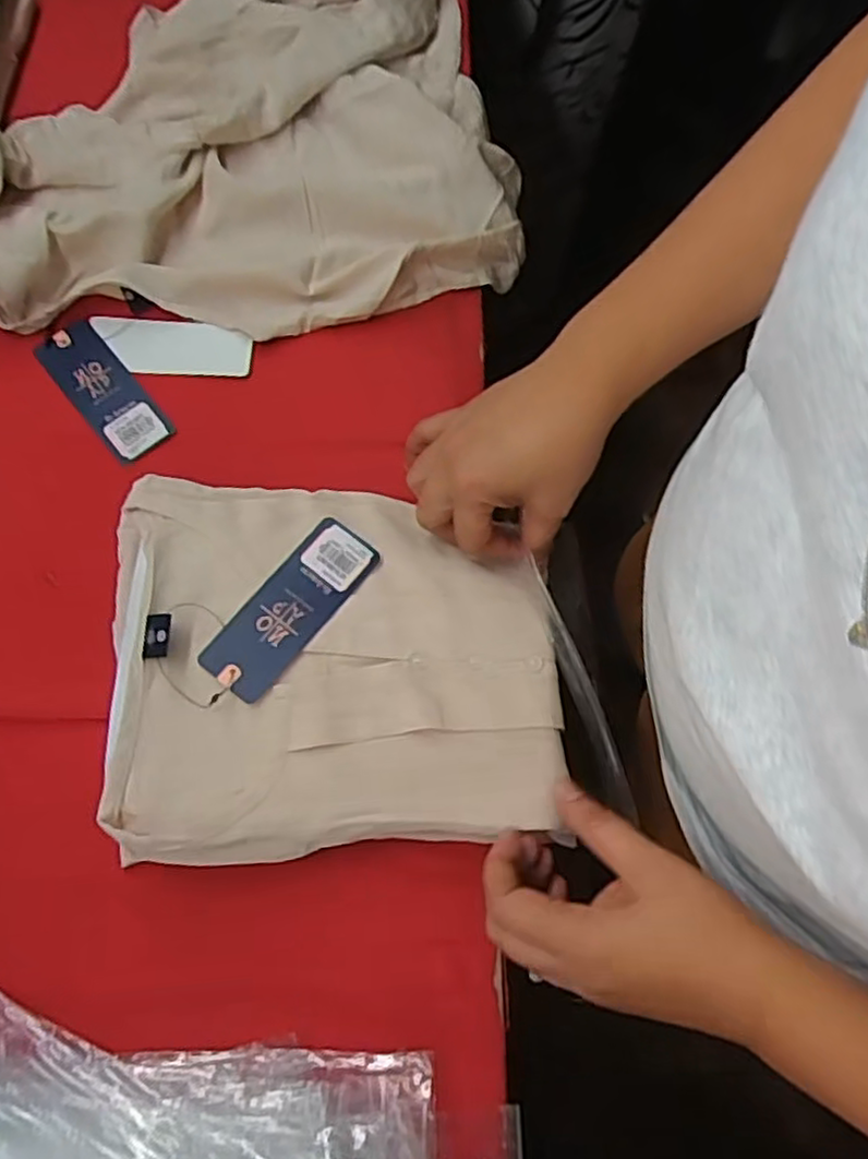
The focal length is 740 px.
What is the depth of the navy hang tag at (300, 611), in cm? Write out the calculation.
Edges: (355, 534), (221, 688)
True size ≈ 12.5 cm
Size in the image = √((355 - 221)² + (688 - 534)²) = 204 px
Depth = focal length × true size / size in the image = 740 × 12.5 / 204 = 45.3 cm
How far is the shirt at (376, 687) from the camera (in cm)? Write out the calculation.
Edges: (116, 670), (558, 673)
True size ≈ 26.7 cm
Size in the image = √((558 - 116)² + (673 - 670)²) = 442 px
Depth = focal length × true size / size in the image = 740 × 26.7 / 442 = 44.7 cm
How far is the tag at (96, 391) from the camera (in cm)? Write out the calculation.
Edges: (55, 332), (152, 450)
True size ≈ 11.0 cm
Size in the image = √((152 - 55)² + (450 - 332)²) = 153 px
Depth = focal length × true size / size in the image = 740 × 11.0 / 153 = 53.2 cm
